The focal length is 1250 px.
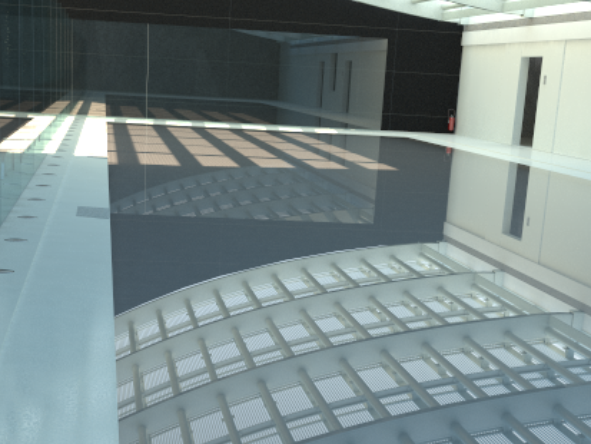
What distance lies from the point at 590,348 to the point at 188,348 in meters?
2.50

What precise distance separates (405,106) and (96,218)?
93.4 feet

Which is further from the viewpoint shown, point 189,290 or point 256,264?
point 256,264

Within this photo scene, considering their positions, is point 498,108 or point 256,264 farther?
point 498,108

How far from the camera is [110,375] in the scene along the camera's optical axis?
6241 mm

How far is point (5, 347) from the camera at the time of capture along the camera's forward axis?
6.64m

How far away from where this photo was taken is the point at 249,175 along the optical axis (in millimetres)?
19882

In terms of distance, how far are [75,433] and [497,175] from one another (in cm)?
1869

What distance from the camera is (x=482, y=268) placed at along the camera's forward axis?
1097cm

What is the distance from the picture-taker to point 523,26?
1373 inches

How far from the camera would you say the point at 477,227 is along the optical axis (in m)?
14.3

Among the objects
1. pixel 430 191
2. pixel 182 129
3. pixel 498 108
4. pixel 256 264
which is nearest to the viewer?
pixel 256 264

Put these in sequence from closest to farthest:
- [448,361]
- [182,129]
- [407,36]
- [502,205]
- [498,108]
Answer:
[448,361], [502,205], [182,129], [498,108], [407,36]

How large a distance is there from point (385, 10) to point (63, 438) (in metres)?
36.1

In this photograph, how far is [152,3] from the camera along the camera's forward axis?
39242 mm

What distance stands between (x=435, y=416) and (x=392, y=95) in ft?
115

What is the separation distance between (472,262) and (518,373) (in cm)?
446

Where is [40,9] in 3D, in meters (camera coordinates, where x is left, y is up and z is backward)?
(3.70, 2.99, -19.14)

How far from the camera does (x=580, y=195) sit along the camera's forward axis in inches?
775

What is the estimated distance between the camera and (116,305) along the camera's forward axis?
820 centimetres

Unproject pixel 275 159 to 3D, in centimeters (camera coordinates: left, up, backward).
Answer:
(38, 111, -2405)

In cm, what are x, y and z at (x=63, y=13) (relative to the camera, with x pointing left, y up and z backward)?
(526, 458, -2990)

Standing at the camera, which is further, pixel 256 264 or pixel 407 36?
pixel 407 36
